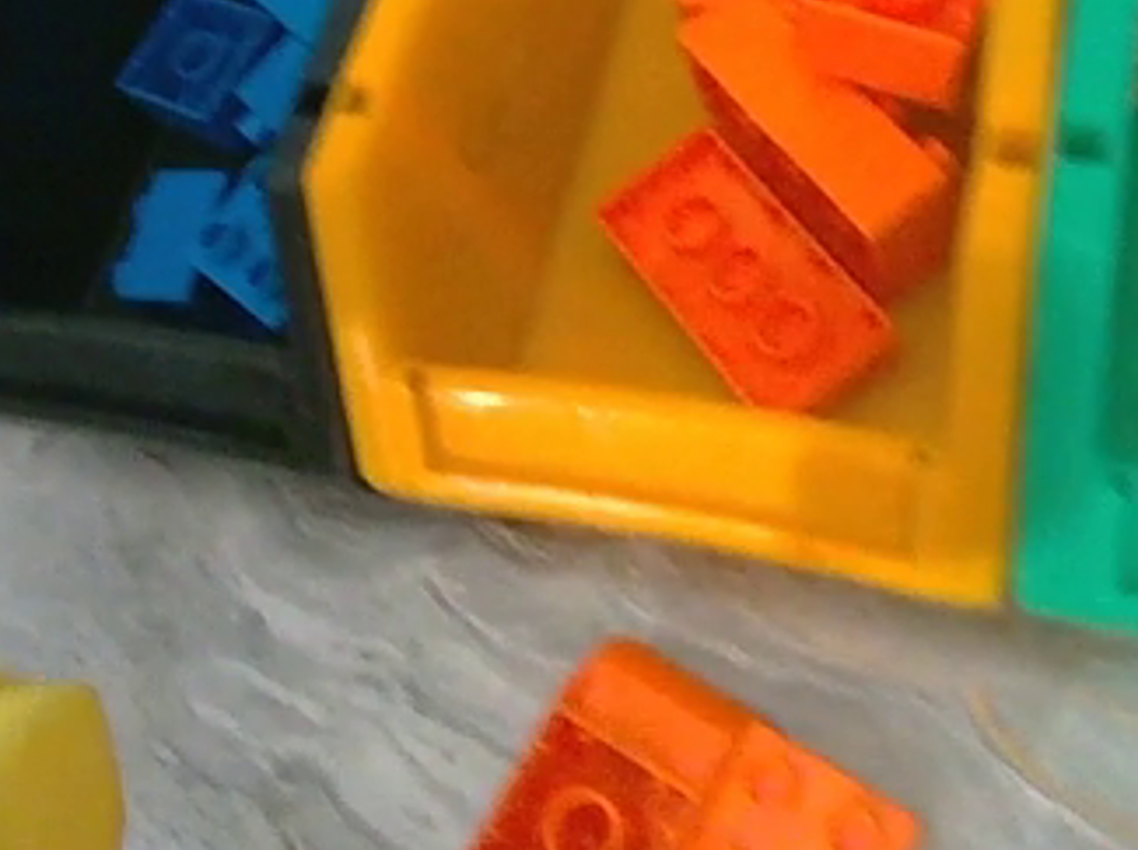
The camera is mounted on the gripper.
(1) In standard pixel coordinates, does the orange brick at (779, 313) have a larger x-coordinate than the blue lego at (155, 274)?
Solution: Yes
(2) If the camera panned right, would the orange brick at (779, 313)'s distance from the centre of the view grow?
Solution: No
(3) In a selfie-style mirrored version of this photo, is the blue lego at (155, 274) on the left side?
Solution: No
